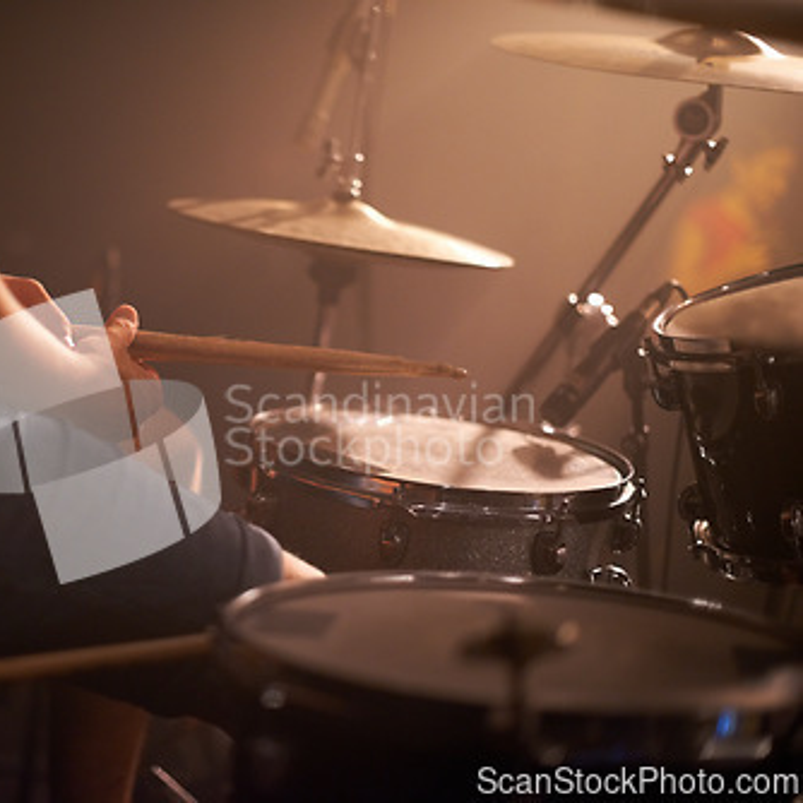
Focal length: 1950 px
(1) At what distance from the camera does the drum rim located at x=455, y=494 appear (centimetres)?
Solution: 186.5
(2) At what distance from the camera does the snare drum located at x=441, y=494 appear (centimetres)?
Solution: 186.5
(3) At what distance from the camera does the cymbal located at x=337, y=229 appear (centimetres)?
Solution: 219.3
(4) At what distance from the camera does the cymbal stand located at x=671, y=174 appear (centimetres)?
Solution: 247.7
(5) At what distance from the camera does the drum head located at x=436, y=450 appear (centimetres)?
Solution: 203.0
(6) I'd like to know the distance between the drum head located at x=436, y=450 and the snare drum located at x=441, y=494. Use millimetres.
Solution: 170
